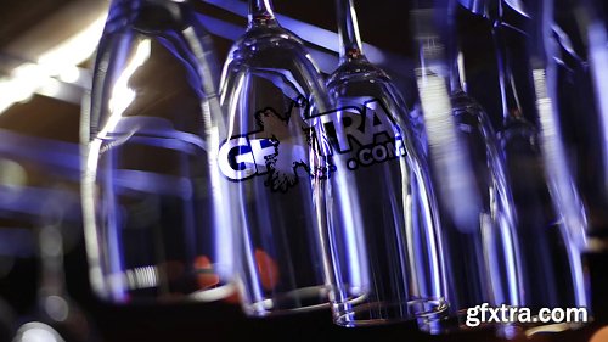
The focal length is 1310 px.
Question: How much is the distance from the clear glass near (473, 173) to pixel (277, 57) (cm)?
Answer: 13.2

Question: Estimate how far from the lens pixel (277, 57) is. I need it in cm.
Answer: 66.0

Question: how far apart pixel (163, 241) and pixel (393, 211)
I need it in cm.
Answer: 12.0

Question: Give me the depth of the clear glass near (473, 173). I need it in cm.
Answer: 71.4

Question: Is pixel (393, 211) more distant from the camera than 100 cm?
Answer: No

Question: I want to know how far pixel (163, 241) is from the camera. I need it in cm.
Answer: 67.2

